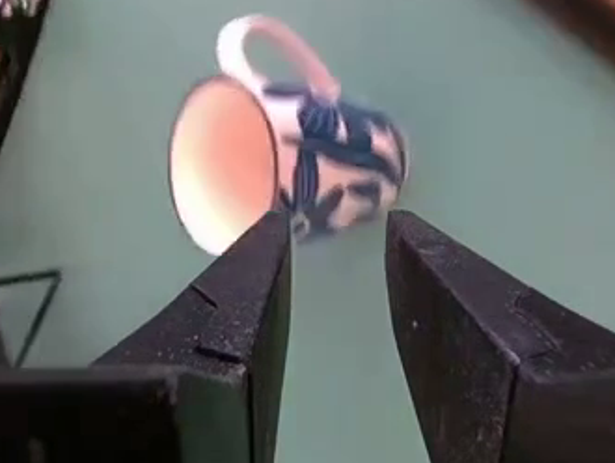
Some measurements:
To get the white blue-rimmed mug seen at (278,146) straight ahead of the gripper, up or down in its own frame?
Down.

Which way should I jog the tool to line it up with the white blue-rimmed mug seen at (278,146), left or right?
Left.

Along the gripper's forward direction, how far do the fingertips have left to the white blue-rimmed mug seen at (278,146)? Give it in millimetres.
145 millimetres.

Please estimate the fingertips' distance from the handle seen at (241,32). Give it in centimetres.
20.4 centimetres.

